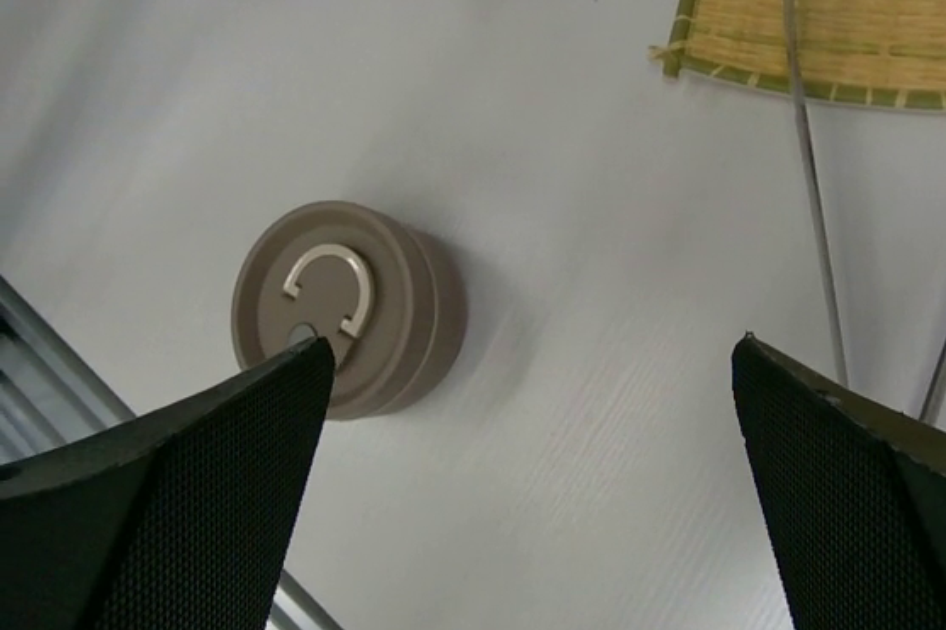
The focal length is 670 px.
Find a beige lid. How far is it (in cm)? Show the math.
Location: (342, 272)
Opposite edges: (246, 260), (451, 363)
Size in the image = sqrt((451 - 246)^2 + (363 - 260)^2) = 229 px
True size: about 12.6 cm
Depth = focal length * true size / size in the image = 670 * 12.6 / 229 = 36.9 cm
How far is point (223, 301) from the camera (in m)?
0.449
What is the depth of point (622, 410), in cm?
34.4
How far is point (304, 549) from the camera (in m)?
0.395
